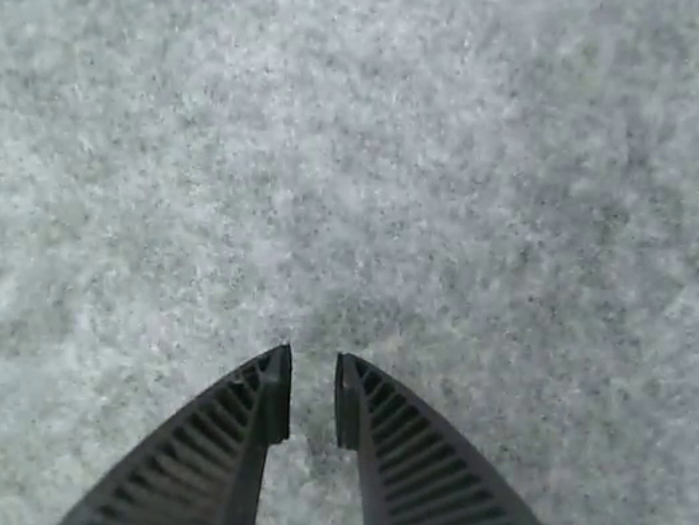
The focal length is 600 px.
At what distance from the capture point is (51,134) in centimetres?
15.5

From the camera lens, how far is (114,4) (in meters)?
0.159

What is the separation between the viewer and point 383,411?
110mm

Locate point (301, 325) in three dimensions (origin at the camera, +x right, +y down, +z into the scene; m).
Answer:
(-0.012, 0.016, 0.149)

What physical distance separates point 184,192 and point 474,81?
0.264 feet

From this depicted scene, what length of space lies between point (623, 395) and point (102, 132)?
145mm

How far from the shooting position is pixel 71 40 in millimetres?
158

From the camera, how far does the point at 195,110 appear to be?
0.515 ft

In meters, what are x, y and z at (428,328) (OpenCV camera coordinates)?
(0.020, 0.016, 0.149)

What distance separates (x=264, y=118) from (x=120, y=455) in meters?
0.090

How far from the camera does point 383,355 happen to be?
0.487 ft

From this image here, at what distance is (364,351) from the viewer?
0.487 ft

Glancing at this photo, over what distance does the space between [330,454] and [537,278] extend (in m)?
0.067

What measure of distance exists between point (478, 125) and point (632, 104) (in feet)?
0.134

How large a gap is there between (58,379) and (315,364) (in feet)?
0.202

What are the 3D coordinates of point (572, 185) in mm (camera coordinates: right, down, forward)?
(57, -20, 155)

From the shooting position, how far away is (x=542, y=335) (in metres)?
0.149

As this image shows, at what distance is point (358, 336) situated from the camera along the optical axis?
149 millimetres
